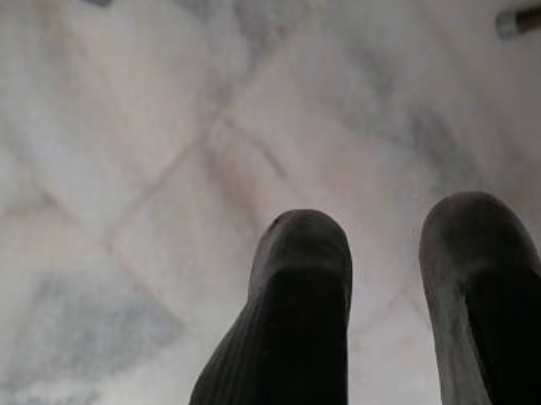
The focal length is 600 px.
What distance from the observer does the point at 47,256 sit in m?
0.749

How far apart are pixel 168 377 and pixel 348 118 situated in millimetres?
362

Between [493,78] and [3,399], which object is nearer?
[493,78]

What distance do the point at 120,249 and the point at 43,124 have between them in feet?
0.575

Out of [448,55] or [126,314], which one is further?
[126,314]

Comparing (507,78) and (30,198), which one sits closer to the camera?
(507,78)

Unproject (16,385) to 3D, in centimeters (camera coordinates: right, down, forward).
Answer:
(-30.2, 22.1, 76.3)

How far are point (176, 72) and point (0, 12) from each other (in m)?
0.237

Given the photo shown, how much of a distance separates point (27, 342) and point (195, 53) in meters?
0.399

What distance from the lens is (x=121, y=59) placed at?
0.720 metres

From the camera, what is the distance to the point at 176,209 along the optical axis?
0.706 meters

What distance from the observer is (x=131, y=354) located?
2.374 ft

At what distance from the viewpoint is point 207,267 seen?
0.698m

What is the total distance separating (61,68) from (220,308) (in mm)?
338

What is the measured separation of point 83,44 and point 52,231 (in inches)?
8.76

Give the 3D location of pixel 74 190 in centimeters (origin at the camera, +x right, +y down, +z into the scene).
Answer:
(-22.7, -1.4, 73.8)

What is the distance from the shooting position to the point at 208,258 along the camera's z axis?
0.697 meters

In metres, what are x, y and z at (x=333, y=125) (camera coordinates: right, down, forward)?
(0.070, -0.084, 0.657)

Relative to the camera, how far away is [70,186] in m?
0.739

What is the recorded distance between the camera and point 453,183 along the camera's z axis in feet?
2.052

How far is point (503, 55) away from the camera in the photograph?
609 mm
